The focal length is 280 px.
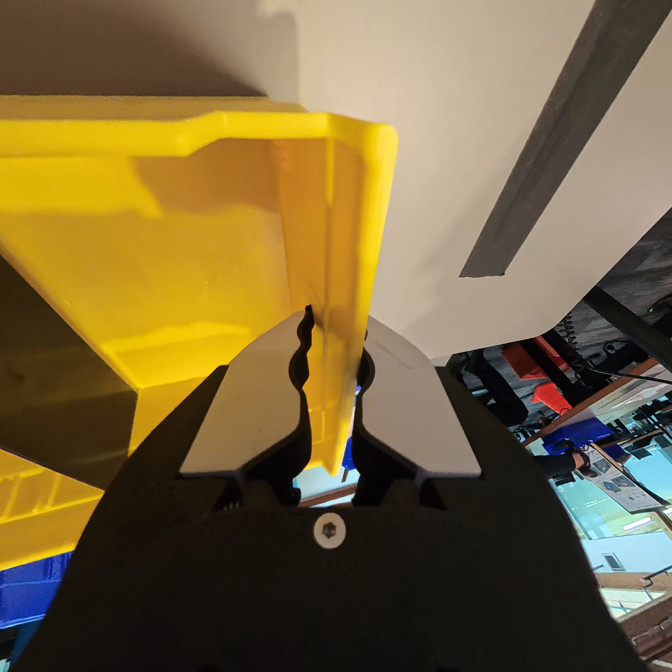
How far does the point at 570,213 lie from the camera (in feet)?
0.719

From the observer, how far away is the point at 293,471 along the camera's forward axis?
0.076m

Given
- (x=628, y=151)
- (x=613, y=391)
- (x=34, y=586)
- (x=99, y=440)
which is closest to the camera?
(x=99, y=440)

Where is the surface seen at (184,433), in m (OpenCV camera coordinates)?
(-0.039, 0.025, 0.072)

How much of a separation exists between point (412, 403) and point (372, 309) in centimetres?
17.0

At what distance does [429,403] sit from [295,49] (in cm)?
14.4

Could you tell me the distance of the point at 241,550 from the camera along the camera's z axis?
0.047 m

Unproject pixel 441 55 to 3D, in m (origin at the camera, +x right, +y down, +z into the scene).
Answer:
(0.047, -0.125, 0.126)

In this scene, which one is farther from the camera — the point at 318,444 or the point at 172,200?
the point at 318,444

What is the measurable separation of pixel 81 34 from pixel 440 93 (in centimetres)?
14.4

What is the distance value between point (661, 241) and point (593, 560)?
6053 mm

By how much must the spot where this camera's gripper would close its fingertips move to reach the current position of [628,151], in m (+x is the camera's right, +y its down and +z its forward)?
(0.198, -0.116, 0.046)

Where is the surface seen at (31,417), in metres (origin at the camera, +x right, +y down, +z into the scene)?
(-0.145, 0.039, 0.134)

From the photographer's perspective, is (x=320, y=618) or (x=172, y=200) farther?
(x=172, y=200)

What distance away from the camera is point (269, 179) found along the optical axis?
0.142 meters

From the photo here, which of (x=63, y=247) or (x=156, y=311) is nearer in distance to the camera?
(x=63, y=247)

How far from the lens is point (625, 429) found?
4.398 m

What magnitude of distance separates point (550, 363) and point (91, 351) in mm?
2424

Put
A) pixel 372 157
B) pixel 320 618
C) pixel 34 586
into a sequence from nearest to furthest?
pixel 320 618
pixel 372 157
pixel 34 586

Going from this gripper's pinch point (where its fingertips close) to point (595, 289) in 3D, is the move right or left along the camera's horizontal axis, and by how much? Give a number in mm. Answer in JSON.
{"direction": "right", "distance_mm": 323}

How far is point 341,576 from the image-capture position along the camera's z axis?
0.044 m

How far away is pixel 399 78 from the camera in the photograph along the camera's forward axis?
0.128 metres

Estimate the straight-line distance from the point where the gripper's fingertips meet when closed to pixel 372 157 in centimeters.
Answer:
8.7

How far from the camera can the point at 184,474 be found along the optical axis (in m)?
0.063

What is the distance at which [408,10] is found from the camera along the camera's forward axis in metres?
0.112

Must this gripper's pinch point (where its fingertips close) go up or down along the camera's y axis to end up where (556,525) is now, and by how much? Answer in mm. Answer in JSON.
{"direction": "down", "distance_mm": 45}

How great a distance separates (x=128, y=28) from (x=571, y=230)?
0.988 ft
